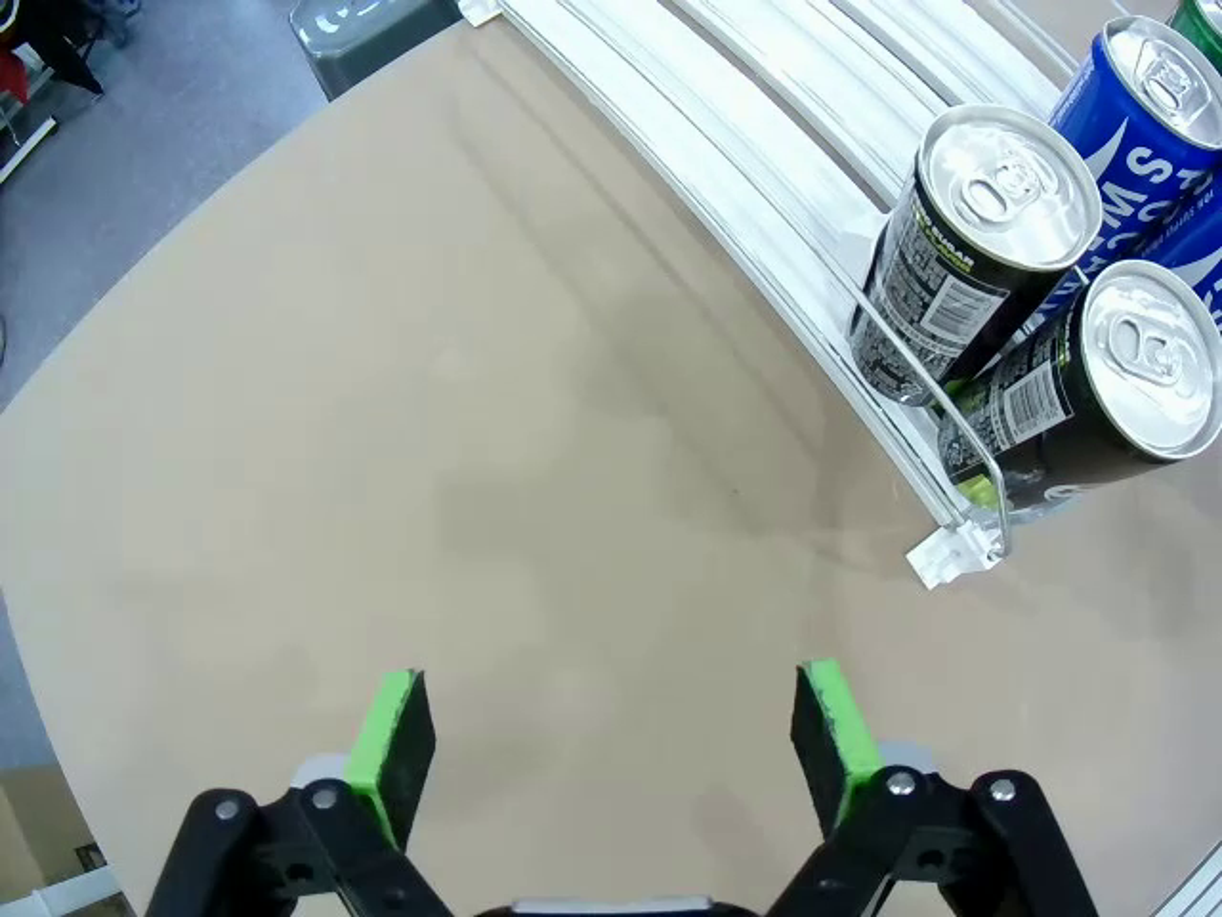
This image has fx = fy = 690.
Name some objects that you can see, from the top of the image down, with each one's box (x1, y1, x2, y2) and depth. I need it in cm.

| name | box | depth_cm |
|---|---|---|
| white metal rack | [464, 0, 1056, 588] | 27.3 |
| black soda can | [850, 105, 1102, 405] | 14.2 |
| black soda can | [939, 260, 1222, 510] | 13.1 |

